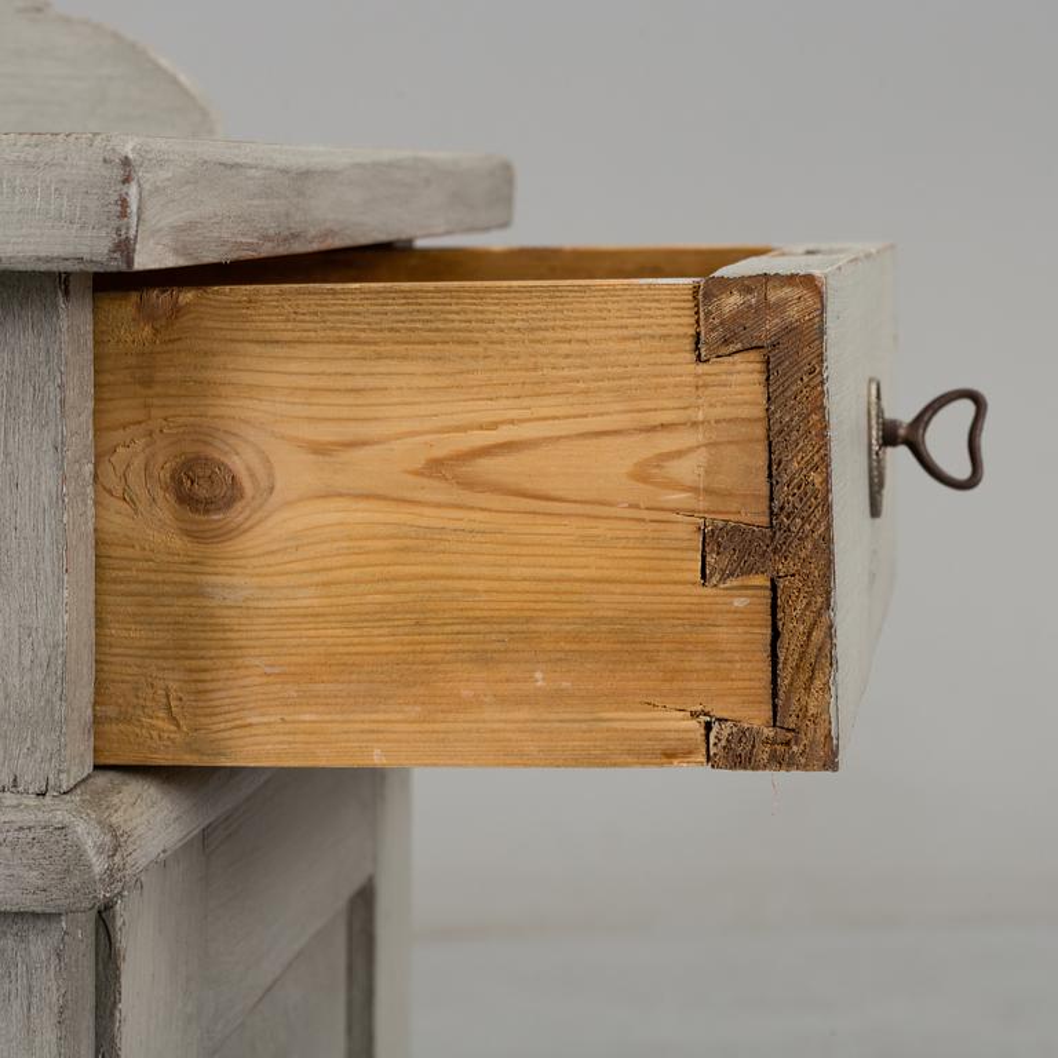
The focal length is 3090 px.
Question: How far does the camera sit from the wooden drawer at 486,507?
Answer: Estimated at 82.5 cm.

